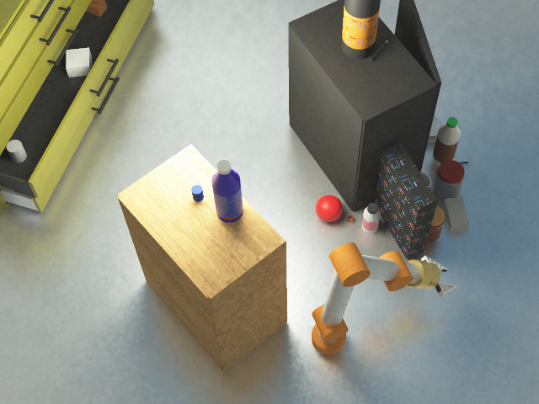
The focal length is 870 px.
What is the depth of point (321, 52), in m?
2.29
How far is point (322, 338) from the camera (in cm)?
231.6
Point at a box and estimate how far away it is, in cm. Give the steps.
Position in the image: (404, 200)
Opposite edges: (381, 160), (427, 238)
Size in the image = sqrt((427 - 381)^2 + (238 - 160)^2) = 91 px
Physical size ≈ 25.1 cm
Distance from the camera = focal length * physical size / size in the image = 870 * 25.1 / 91 = 240.0 cm
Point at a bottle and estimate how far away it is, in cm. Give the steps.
Position in the image: (446, 141)
Opposite edges: (436, 138), (457, 143)
Size in the image = sqrt((457 - 436)^2 + (143 - 138)^2) = 22 px
Physical size ≈ 6.4 cm
Distance from the camera = focal length * physical size / size in the image = 870 * 6.4 / 22 = 253.1 cm
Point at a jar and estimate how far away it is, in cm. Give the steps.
Position in the image: (449, 179)
Opposite edges: (442, 197), (455, 160)
Size in the image = sqrt((455 - 442)^2 + (197 - 160)^2) = 39 px
Physical size ≈ 11.5 cm
Distance from the camera = focal length * physical size / size in the image = 870 * 11.5 / 39 = 256.5 cm
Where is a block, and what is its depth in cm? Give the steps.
Position in the image: (456, 215)
Opposite edges: (452, 198), (460, 231)
Size in the image = sqrt((460 - 452)^2 + (231 - 198)^2) = 34 px
Physical size ≈ 10.2 cm
Distance from the camera = focal length * physical size / size in the image = 870 * 10.2 / 34 = 261.0 cm
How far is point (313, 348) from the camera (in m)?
2.36
